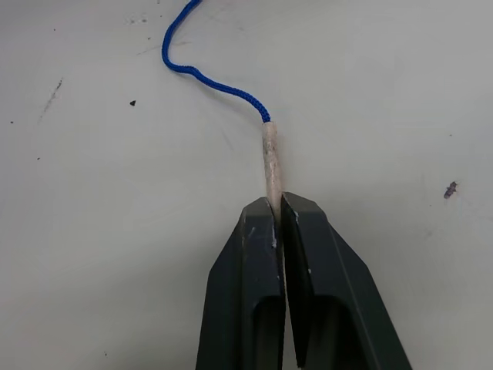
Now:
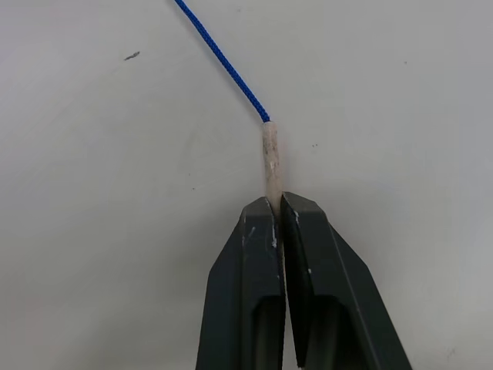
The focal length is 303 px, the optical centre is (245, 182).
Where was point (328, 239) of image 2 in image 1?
on the gripper
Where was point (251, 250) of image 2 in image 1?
on the gripper
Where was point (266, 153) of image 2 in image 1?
moved
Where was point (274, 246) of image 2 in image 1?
on the gripper
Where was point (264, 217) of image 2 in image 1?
on the gripper
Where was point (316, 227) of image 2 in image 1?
on the gripper
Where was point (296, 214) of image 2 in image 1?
on the gripper
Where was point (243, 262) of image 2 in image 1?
on the gripper
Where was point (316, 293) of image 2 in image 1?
on the gripper
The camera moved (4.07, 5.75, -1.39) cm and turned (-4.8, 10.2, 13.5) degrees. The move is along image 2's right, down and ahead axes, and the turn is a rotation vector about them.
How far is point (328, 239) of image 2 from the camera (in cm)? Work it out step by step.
In image 1: it moves with the camera, so can't triangulate
Depth by eye ~ 6.9 cm
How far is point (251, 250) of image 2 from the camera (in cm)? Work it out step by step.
In image 1: it moves with the camera, so can't triangulate
Depth by eye ~ 6.6 cm
